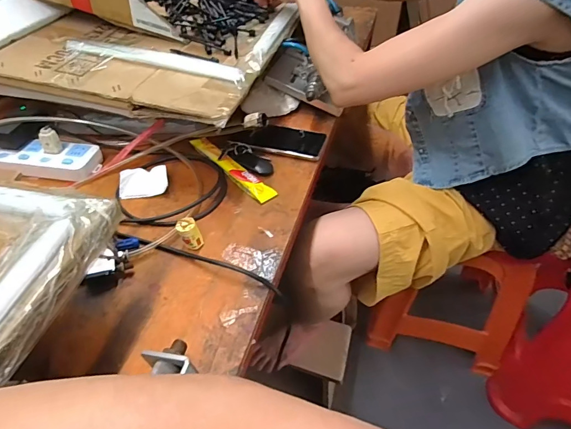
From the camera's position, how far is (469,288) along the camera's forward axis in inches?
54.76

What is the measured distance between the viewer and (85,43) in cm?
62.2

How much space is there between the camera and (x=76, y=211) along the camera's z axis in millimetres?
349

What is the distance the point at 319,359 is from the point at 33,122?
2.632ft

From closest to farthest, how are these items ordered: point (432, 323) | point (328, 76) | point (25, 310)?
point (25, 310), point (328, 76), point (432, 323)

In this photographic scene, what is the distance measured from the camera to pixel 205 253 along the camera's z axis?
50.4 cm

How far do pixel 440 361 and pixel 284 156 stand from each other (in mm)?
829

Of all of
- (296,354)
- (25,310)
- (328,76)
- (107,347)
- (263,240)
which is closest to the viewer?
(25,310)

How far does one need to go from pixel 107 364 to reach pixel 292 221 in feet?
0.952

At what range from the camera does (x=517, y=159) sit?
660 millimetres

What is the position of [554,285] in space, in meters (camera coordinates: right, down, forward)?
(0.713, 0.186, 1.179)

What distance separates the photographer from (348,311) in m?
1.240

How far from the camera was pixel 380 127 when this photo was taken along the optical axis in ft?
3.453

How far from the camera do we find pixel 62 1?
2.169 ft

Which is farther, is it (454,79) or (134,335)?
(454,79)

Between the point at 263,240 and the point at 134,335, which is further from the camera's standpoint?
the point at 263,240

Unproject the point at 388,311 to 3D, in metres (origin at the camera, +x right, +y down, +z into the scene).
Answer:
(0.269, 0.260, 1.128)

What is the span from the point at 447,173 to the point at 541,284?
0.688 metres

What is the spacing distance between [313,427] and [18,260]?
283mm

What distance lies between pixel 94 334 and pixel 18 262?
0.469 feet

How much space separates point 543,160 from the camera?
70.2cm

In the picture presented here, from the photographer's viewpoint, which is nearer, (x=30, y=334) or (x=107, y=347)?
(x=30, y=334)

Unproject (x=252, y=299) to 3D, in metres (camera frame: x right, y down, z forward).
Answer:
(-0.041, 0.098, 0.460)
